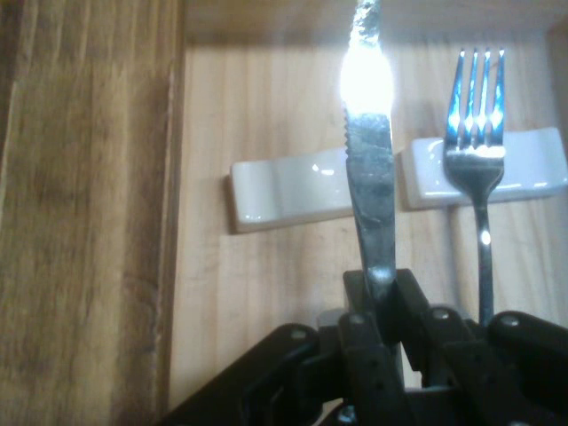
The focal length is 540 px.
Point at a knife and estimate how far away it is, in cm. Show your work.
Pixel: (356, 97)
Edge pixels: (347, 158), (392, 157)
Size in the image = √((392 - 347)² + (158 - 157)²) = 45 px
Real size ≈ 1.4 cm
Distance from the camera = focal length · real size / size in the image = 540 · 1.4 / 45 = 16.8 cm
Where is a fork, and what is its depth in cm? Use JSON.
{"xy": [474, 151], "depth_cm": 25.6}
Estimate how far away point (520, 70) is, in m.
0.292
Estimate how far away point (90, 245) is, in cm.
15.3
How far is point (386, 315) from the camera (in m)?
0.168
